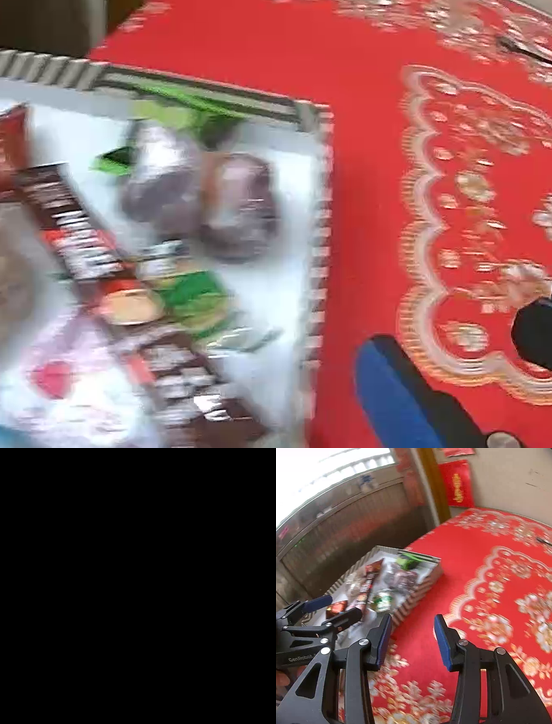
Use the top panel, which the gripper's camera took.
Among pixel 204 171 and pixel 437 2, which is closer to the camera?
pixel 204 171

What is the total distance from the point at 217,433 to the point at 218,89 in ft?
0.61

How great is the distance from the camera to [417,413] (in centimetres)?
8.8

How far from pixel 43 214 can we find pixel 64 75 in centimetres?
11.9

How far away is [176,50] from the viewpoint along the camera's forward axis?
340 mm

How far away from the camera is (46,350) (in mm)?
147

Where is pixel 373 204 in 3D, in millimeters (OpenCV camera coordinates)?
(55, -10, 276)

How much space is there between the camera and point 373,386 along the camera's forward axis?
0.11 metres

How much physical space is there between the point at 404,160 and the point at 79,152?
0.20 m

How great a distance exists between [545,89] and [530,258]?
0.25 m

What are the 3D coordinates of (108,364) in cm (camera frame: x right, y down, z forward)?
(-5.1, 4.5, 14.5)

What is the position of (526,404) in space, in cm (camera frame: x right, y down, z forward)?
(12.8, 8.8, 21.3)

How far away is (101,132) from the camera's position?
0.26 m

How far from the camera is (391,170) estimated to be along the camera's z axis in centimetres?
29.9

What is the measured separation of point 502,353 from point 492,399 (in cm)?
2.6

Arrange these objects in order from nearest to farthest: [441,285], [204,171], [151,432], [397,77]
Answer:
[151,432] < [204,171] < [441,285] < [397,77]

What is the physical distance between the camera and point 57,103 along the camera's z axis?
0.871 ft

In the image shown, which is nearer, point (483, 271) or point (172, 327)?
point (172, 327)

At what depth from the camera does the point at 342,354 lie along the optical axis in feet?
0.70

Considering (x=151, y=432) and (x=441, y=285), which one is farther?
(x=441, y=285)

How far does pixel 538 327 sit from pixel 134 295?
0.403 feet

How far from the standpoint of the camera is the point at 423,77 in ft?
1.26

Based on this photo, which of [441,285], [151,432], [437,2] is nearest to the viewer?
[151,432]
